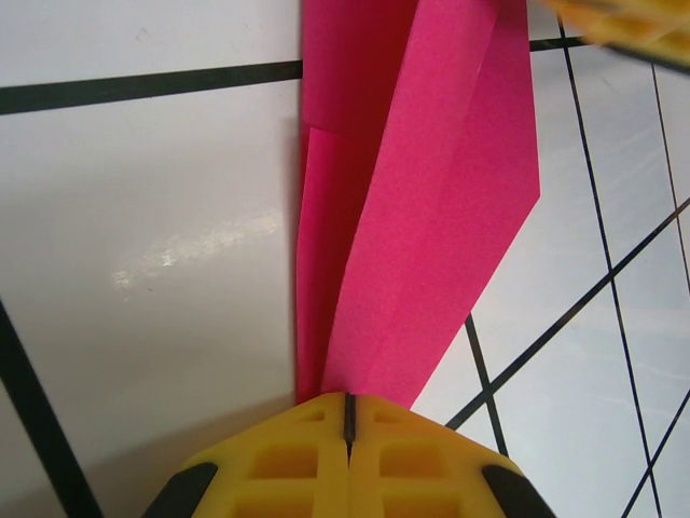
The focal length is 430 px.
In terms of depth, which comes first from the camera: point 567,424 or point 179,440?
point 179,440
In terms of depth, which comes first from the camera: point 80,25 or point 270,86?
point 80,25
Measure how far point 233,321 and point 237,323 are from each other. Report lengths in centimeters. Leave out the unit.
0.1
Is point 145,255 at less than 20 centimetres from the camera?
Yes
